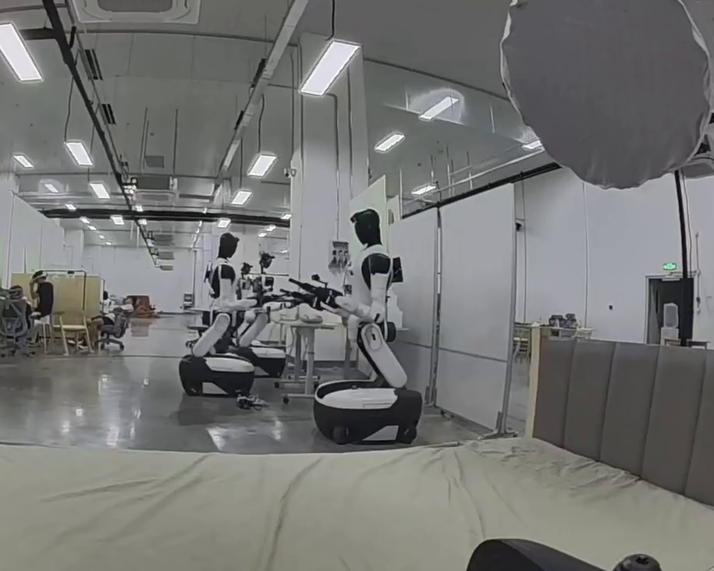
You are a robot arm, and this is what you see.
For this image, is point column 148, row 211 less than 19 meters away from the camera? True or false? True
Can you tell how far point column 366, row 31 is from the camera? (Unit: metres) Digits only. 6.57
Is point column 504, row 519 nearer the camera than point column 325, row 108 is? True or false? True
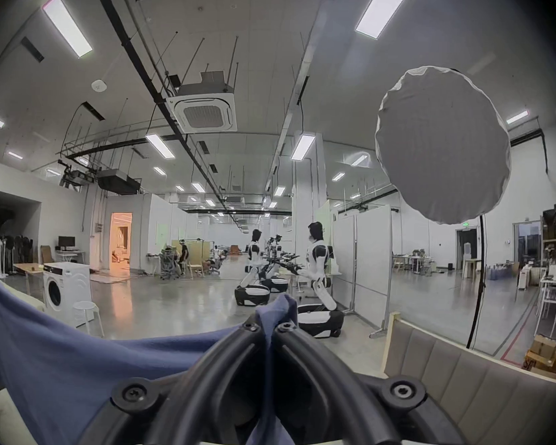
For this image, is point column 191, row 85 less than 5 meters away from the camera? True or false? True
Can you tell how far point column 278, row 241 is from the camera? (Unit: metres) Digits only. 5.19
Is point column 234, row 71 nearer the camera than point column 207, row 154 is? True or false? True
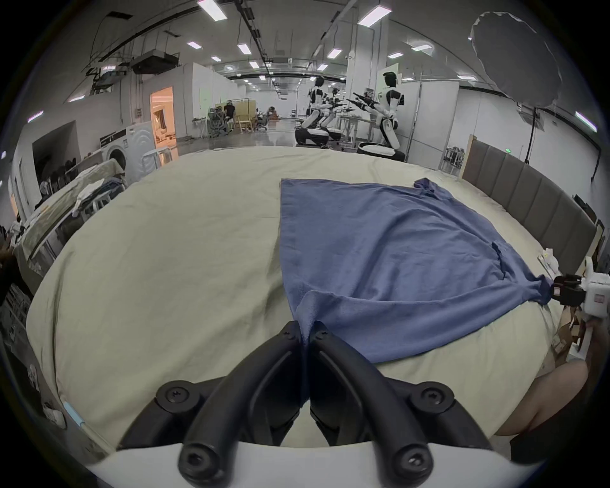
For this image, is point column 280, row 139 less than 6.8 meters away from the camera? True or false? True
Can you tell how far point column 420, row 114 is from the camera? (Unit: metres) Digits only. 2.27
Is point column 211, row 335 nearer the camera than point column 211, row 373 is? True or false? False
